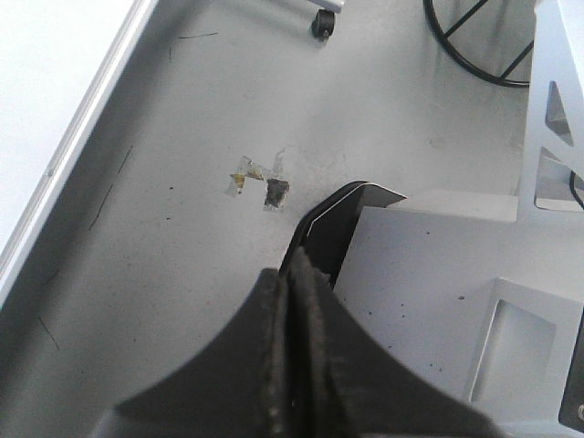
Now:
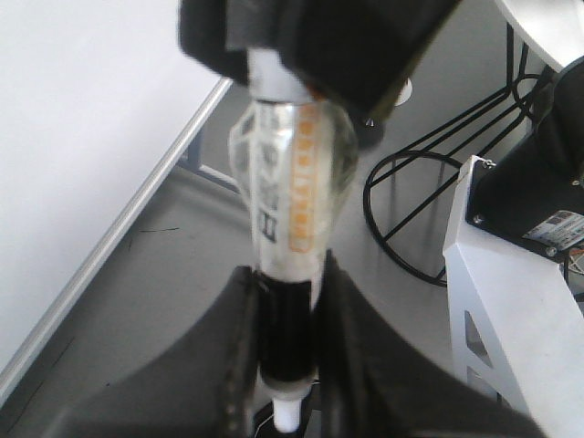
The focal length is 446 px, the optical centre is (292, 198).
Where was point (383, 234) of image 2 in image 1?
[444, 30]
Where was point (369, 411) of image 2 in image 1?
on the gripper
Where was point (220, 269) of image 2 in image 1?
[265, 77]
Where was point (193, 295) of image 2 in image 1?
[241, 104]
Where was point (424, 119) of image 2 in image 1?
out of view
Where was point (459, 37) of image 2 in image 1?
out of view
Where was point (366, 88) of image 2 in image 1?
moved
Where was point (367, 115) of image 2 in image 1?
moved
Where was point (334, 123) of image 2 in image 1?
moved
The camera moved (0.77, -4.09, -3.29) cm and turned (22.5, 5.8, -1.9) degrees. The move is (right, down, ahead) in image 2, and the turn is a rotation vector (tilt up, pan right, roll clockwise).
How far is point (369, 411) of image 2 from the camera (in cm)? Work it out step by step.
In image 1: it moves with the camera, so can't triangulate
Depth by eye ≈ 6.9 cm
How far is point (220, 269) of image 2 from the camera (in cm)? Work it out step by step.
In image 1: (265, 77)
Lens distortion: small
Corrected for the turn = (265, 77) rotated by (-22.5, -5.8, 1.9) degrees = (221, 254)
Shift in y = 254 - 269 = -15 px
Pixels from centre = 254 - 198 = 56 px
Depth = (focal length · move down - pixels from centre · move ahead) / shift = (446 · (-4.09) - 56 · (-3.29)) / (-15) = (-1824.14 - (-184.24)) / (-15) = -1639.9 / (-15) = 109.3 cm
